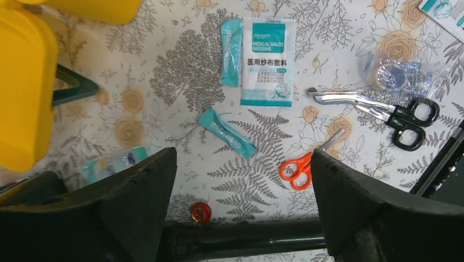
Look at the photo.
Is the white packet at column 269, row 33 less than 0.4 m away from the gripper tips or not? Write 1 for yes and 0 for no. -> 1
